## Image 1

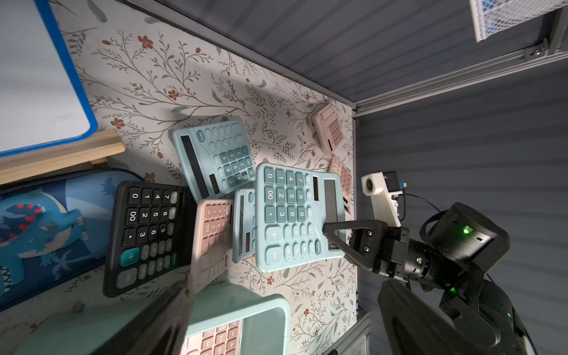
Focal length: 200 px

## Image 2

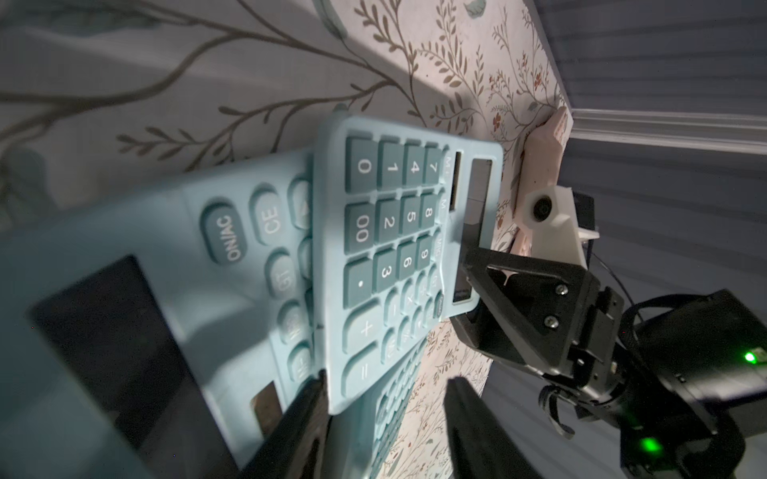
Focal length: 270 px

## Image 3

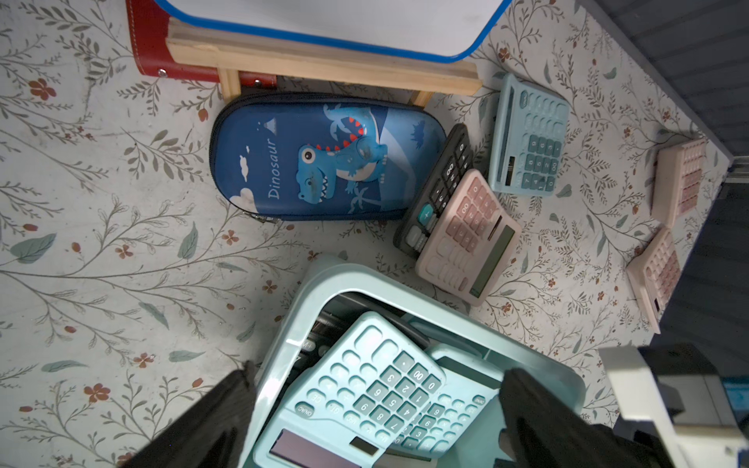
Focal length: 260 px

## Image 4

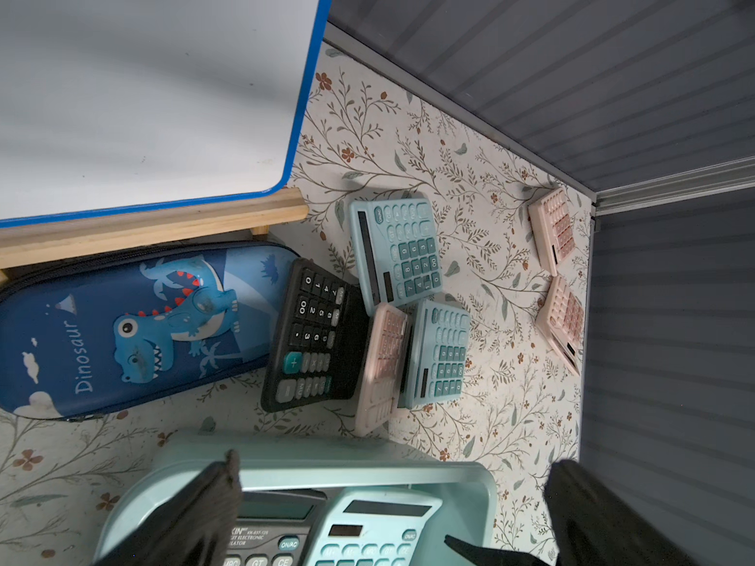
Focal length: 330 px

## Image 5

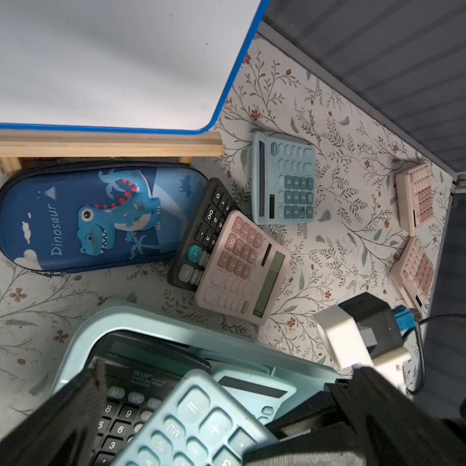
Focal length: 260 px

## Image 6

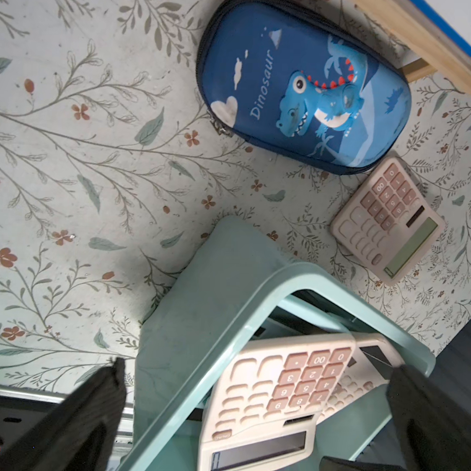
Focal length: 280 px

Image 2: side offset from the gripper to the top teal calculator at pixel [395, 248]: 0.006 m right
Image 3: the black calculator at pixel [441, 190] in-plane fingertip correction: 0.062 m right, then 0.012 m up
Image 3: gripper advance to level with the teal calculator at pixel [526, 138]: 0.277 m
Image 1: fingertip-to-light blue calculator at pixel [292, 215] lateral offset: 0.011 m right
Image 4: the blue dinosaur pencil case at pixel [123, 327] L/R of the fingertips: left
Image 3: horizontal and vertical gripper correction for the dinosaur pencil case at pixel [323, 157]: 0.045 m left, then 0.038 m up
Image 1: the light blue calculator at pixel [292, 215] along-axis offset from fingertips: 0.132 m
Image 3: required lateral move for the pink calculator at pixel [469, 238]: right
